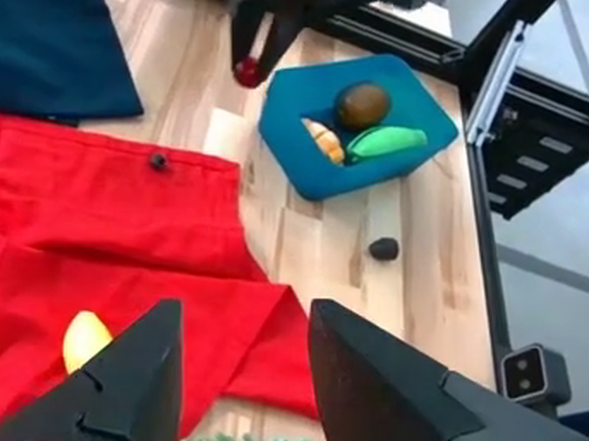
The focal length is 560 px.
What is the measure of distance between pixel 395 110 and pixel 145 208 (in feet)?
1.036

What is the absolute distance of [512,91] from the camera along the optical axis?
0.815m

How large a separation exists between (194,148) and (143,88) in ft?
0.290

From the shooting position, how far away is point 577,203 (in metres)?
2.443

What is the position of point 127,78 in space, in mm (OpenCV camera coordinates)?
(-170, -146, 553)

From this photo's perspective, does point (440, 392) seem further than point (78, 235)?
No

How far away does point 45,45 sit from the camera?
0.525m

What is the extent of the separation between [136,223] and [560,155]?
0.666m

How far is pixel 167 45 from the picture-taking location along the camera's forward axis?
61.6 centimetres

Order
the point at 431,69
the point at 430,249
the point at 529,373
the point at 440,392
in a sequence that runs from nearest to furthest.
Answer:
the point at 440,392 < the point at 529,373 < the point at 430,249 < the point at 431,69

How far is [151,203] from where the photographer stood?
0.485 m

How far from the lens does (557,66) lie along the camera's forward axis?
3.000 m

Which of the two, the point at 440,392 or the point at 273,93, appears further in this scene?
the point at 273,93

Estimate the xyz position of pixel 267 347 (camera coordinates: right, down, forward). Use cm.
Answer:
(-2.3, 10.4, 45.5)

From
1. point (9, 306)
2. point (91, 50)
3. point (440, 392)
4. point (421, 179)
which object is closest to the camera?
point (440, 392)

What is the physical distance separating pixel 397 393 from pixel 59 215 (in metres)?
0.412

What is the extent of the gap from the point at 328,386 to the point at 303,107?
53.4 cm

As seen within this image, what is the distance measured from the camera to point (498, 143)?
86.4cm

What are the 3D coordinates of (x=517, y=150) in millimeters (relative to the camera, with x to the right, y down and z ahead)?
(319, -102, 872)

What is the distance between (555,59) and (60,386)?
132.18 inches

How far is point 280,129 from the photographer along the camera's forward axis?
1.835 ft

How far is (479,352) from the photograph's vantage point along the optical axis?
55.5cm

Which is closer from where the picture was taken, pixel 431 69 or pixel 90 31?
pixel 90 31
